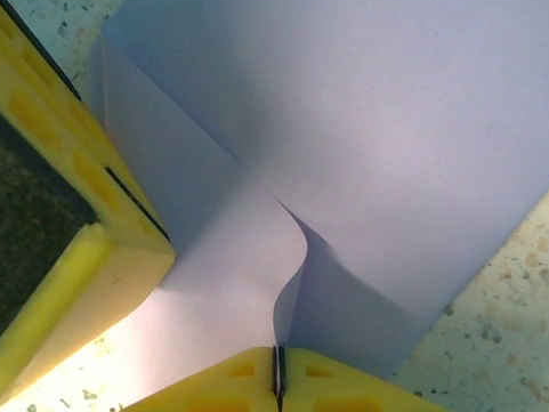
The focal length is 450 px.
**Question:** What's the distance to the surface at x=471, y=373 from the camera position, in inches? Use a full sentence.
**Answer:** The distance from the camera to the surface at x=471, y=373 is 3.4 in.

**Question:** What depth would a depth sensor at the camera report for the surface at x=370, y=80, in inches? Use a full sentence.
**Answer:** From where the picture was taken, the surface at x=370, y=80 is about 3.6 in away.

**Question:** From this vantage point, how far off is the surface at x=288, y=107, in inches? Use a full sentence.
**Answer:** The distance from the camera to the surface at x=288, y=107 comes out to 3.7 in.

**Question:** Distance of the surface at x=184, y=232 from the lens, in inches? Use a full sentence.
**Answer:** The z-distance from the camera to the surface at x=184, y=232 is 4.0 in.

**Question:** Does the surface at x=476, y=293 fall at a range of less than 1 in from the camera?
**Answer:** No.

